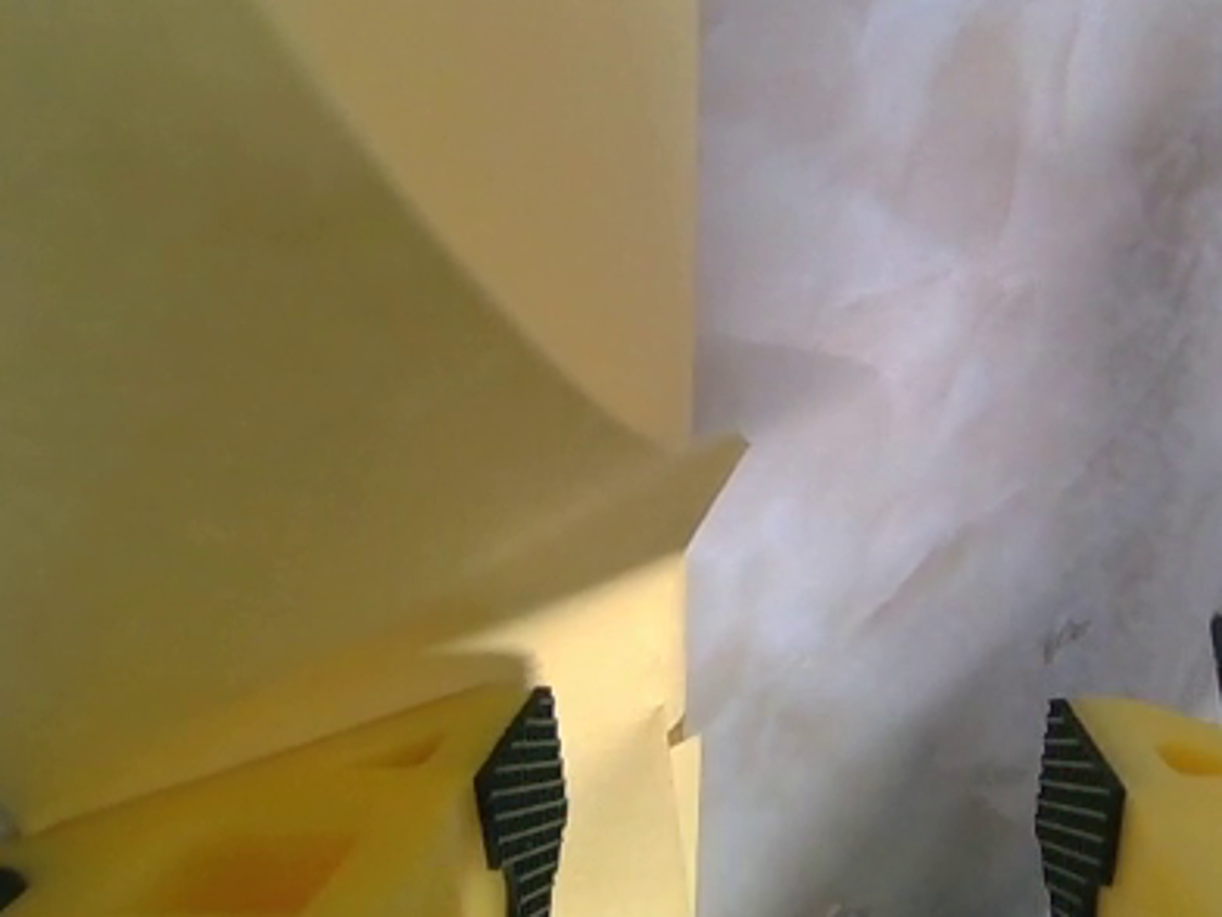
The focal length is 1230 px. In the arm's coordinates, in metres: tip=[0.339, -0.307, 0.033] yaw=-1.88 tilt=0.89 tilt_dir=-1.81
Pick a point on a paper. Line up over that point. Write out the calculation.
Paper: at (254, 169)
Where the gripper would land: (631, 651)
Error right in the picture ≈ -0.025 m
Error up in the picture ≈ 0.049 m
Picture right, in the arm's axes = (cos(yaw), sin(yaw)) = (cos(-1.88), sin(-1.88)) = (-0.304, -0.953)
Picture up, in the arm's axes = (-sin(yaw), cos(yaw)) = (0.953, -0.304)
Move = error right × picture right + error up × picture up = -0.025 × (-0.304, -0.953) + 0.049 × (0.953, -0.304) = (0.054, 0.009) m
Goal = tip + move = (0.339, -0.307) + (0.054, 0.009) = (0.393, -0.298) m
Length of the move = √(0.054² + 0.009²) = 0.055 m
Lined up already (within 0.02 m)? 0.055 ≥ 0.02, so no
